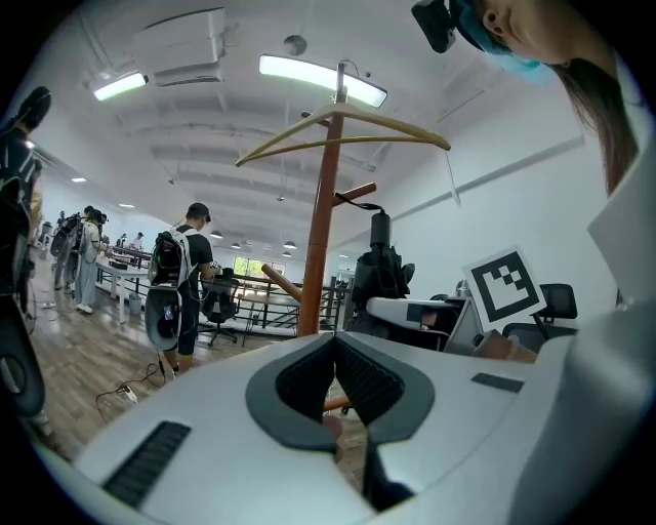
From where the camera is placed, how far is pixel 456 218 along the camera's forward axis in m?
1.187

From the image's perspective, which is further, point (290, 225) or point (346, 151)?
point (290, 225)

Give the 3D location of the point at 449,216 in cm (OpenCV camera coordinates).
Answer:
(117.4, -41.5, 126.4)

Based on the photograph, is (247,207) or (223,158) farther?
(247,207)

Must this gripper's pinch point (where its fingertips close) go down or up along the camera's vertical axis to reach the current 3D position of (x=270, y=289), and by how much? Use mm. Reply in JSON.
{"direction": "down", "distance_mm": 465}

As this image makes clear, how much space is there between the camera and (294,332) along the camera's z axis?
2.774 m

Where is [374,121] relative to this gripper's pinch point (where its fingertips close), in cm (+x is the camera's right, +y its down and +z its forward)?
(8.5, -33.5, 13.7)

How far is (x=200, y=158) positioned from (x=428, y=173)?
163.26 inches

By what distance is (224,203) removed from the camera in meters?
3.896

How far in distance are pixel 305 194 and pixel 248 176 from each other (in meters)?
1.504

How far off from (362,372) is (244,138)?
11.519 feet

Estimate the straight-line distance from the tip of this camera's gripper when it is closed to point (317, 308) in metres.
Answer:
0.130

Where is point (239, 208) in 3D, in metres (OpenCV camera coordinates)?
(-2.650, -1.495, 4.071)

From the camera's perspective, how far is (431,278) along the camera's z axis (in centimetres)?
139.5

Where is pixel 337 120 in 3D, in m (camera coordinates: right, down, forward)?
(0.019, -0.316, 0.282)

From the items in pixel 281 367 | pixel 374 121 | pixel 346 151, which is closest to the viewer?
pixel 281 367

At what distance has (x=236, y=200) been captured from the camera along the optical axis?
3991 millimetres

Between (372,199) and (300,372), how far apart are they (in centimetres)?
294.3

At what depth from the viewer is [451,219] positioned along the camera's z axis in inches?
48.88

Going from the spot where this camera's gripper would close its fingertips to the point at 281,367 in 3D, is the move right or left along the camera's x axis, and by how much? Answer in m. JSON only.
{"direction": "left", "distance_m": 0.030}

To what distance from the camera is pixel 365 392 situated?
2.73 inches

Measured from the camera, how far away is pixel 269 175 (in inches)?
126.94

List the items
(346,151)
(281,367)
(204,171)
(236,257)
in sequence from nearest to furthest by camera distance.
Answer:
(281,367) < (346,151) < (204,171) < (236,257)

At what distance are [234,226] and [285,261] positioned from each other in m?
2.023

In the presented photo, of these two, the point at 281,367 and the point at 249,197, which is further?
the point at 249,197

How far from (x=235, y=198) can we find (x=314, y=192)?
231.8 cm

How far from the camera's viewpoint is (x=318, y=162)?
2.897 m
